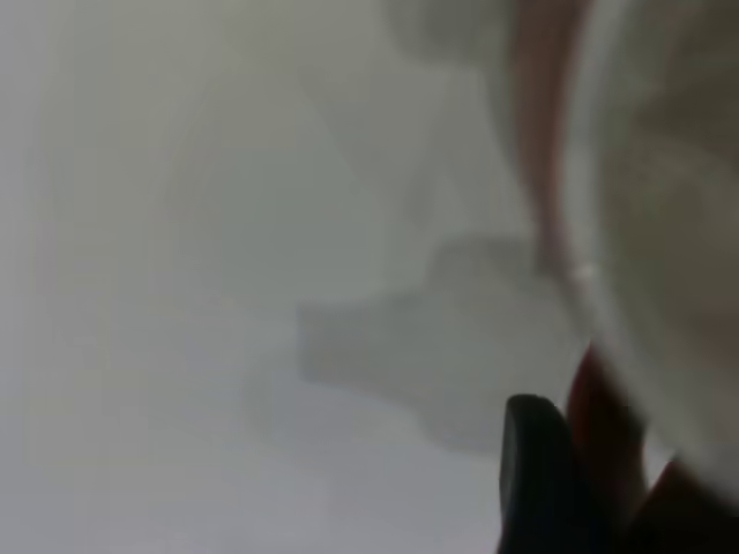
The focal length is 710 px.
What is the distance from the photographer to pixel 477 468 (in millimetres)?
216

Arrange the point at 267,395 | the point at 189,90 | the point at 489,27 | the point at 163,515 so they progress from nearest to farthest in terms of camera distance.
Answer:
the point at 489,27 → the point at 189,90 → the point at 267,395 → the point at 163,515

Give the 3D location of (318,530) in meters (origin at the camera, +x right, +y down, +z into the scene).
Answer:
(-0.020, 0.083, 0.240)

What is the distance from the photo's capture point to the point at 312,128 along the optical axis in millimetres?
186

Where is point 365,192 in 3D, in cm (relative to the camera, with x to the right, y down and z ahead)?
(-0.3, -2.5, 19.0)

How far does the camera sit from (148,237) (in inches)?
8.18

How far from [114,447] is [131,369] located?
1.28 inches

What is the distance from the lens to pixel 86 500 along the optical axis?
0.254m

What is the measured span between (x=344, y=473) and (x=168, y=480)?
0.207ft

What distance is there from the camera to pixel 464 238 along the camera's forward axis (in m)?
0.189

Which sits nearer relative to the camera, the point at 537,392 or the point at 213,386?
the point at 537,392

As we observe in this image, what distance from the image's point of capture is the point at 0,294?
8.93 inches

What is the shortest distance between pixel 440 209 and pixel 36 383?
150 millimetres

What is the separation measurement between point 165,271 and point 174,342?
24 mm

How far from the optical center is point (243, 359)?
219 millimetres

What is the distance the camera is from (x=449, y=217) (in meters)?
0.188

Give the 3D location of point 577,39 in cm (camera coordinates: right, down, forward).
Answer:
(4.6, -5.6, 16.3)

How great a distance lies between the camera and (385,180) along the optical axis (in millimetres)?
188

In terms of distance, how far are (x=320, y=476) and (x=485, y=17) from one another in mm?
147

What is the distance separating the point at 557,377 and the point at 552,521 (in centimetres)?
11.6

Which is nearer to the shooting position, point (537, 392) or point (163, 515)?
point (537, 392)

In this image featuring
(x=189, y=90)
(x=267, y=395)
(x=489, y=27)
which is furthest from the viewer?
(x=267, y=395)

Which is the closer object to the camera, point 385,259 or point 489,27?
point 489,27
